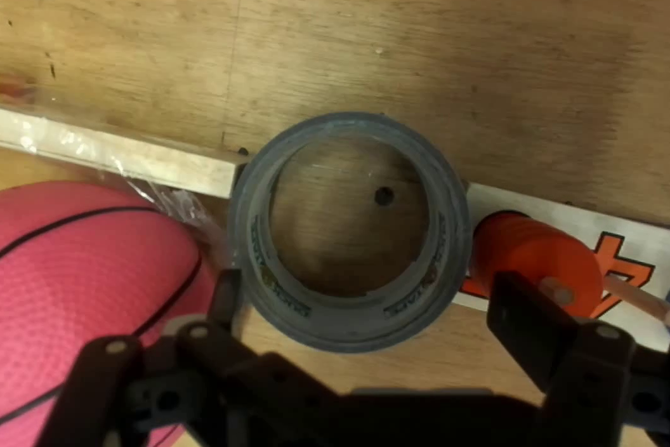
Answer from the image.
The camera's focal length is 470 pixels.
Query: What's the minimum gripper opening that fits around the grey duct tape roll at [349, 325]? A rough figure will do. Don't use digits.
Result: eighty-eight millimetres
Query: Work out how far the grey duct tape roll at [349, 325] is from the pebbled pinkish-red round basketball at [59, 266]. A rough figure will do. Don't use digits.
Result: one hundred eleven millimetres
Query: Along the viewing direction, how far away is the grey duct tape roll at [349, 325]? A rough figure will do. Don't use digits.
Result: one hundred ninety millimetres
